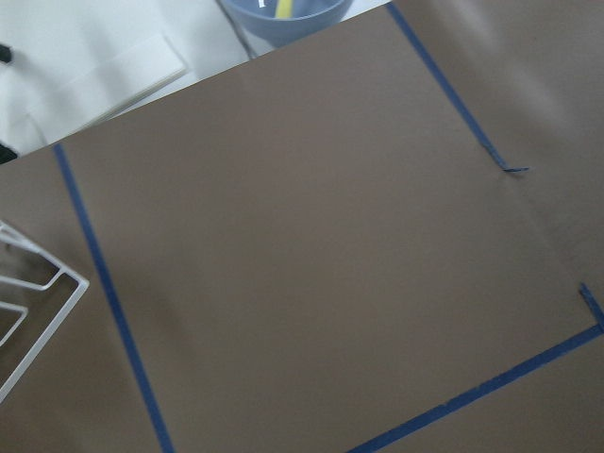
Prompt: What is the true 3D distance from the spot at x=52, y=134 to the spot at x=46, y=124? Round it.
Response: About 0.02 meters, straight-line.

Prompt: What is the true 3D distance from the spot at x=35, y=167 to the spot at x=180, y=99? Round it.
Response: About 0.16 meters, straight-line.

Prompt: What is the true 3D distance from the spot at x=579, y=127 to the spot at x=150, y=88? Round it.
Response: About 0.51 meters, straight-line.

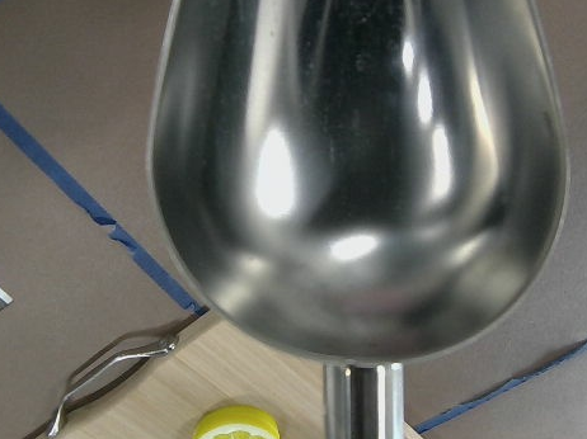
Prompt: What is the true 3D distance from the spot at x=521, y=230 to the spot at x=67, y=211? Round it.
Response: About 0.27 meters, straight-line.

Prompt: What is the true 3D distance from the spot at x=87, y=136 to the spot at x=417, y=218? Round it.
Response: About 0.24 meters, straight-line.

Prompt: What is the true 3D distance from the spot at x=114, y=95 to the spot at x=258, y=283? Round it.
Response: About 0.22 meters, straight-line.

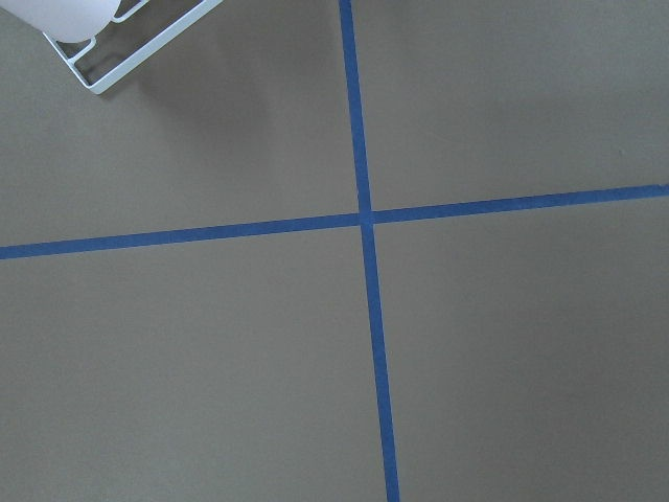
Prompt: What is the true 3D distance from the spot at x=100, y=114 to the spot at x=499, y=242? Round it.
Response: About 0.33 meters, straight-line.

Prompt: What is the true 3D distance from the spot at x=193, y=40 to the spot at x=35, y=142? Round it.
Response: About 0.15 meters, straight-line.

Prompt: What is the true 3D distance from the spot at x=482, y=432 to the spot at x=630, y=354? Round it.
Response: About 0.13 meters, straight-line.

